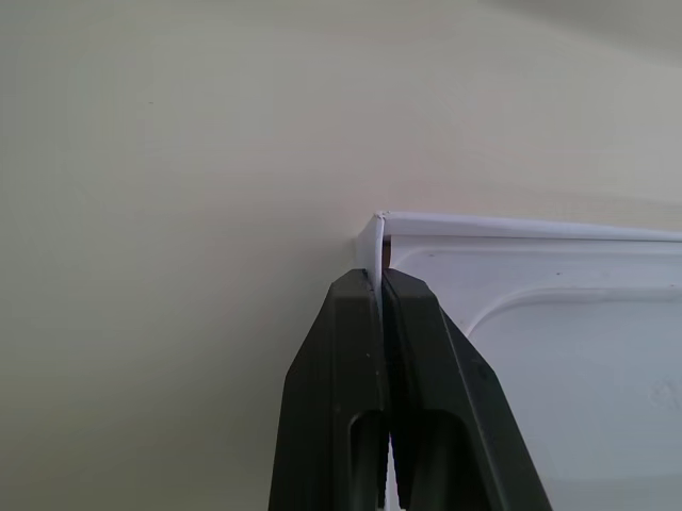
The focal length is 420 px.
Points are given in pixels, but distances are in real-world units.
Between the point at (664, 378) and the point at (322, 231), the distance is 11 centimeters.
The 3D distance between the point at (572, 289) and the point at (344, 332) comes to 8 centimeters.
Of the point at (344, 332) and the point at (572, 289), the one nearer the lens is the point at (344, 332).
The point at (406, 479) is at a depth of 7 centimeters.
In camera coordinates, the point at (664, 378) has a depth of 13 centimeters.
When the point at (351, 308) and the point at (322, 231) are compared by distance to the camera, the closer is the point at (351, 308).
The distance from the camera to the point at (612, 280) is 12 centimeters.
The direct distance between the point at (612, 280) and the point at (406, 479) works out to 10 centimeters.
